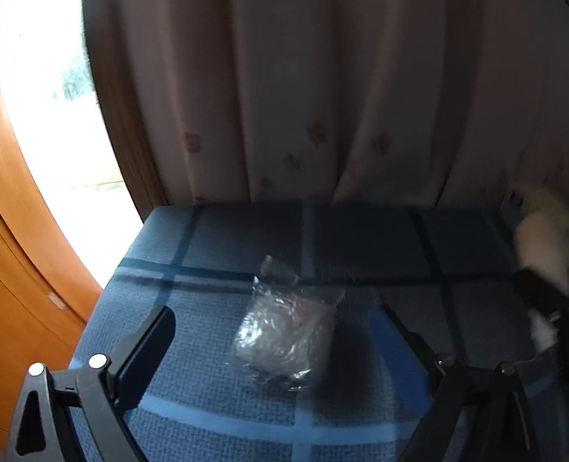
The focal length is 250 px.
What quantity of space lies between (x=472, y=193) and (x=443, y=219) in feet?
0.200

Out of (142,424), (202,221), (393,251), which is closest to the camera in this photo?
(142,424)

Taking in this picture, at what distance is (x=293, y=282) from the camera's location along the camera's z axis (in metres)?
0.173

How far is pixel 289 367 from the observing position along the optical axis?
4.96 inches

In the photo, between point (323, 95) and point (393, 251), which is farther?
point (393, 251)

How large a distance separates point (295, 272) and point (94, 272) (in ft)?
4.124

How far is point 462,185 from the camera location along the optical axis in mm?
220

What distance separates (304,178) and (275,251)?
0.075m

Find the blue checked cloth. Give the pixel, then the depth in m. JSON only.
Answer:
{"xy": [238, 429], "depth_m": 0.100}

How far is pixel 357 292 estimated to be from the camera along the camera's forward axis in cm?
16.4

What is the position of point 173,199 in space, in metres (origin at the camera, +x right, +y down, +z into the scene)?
(-0.141, -0.041, 0.297)

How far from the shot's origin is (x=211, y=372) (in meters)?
0.125

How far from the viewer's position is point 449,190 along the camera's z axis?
22.9cm

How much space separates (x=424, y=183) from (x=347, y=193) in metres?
0.089

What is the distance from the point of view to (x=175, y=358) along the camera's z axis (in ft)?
0.426

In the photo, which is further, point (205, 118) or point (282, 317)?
point (205, 118)

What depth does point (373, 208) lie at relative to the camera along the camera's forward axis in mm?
231

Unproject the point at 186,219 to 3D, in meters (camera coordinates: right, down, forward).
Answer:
(-0.093, -0.011, 0.226)
